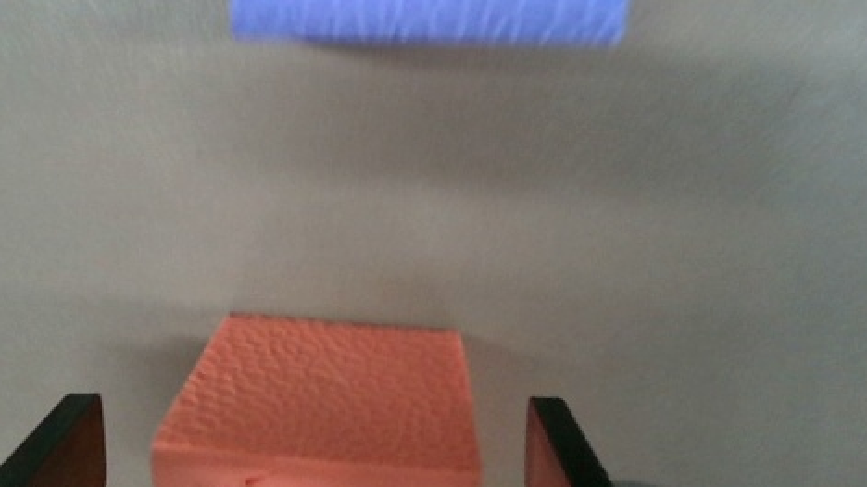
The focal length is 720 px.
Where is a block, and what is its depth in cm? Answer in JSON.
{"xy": [319, 465], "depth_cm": 11.9}
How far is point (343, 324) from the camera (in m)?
0.176
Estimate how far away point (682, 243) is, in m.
0.172
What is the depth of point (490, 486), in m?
0.185
